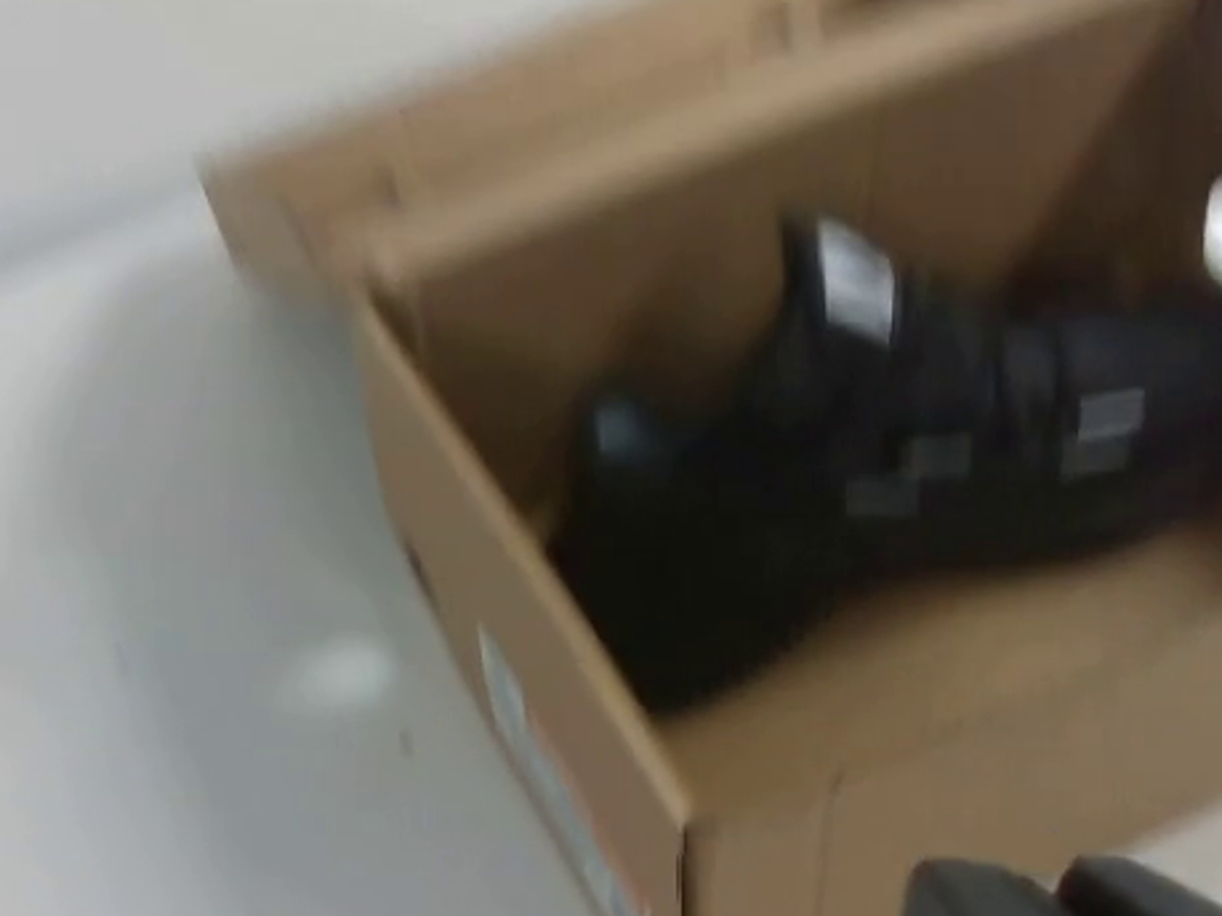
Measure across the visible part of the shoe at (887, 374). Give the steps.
Real size: about 12.2 cm
Opposite edges: (830, 221), (961, 568)
Size in pixels = sqrt((961 - 830)^2 + (568 - 221)^2) = 371 px
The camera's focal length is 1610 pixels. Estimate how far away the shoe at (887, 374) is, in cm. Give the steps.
Depth = focal length * real size / size in pixels = 1610 * 12.2 / 371 = 52.9 cm
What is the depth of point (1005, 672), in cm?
52.7
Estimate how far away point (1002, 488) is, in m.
0.51
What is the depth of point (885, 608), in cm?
54.9
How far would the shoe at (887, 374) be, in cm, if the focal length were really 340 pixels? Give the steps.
Depth = focal length * real size / size in pixels = 340 * 12.2 / 371 = 11.2 cm
